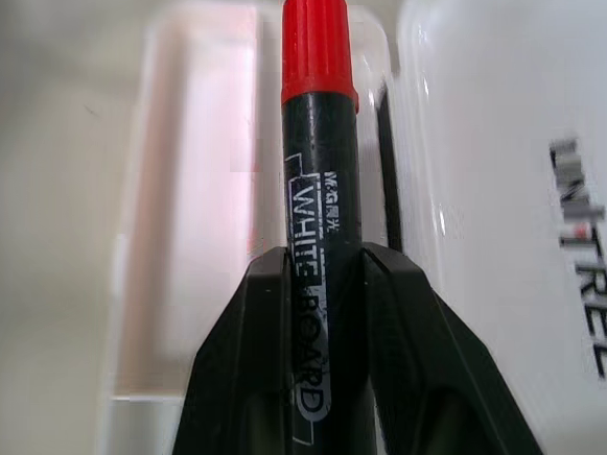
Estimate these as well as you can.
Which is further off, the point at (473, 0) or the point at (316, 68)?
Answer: the point at (473, 0)
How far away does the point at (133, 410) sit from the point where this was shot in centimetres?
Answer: 12.8cm
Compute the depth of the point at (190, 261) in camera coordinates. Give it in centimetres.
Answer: 14.2cm
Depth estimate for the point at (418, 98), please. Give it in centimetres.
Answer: 15.4cm
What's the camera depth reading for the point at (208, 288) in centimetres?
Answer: 13.9cm
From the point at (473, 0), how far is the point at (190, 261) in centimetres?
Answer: 13.0cm
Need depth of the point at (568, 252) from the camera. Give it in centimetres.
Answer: 10.5cm
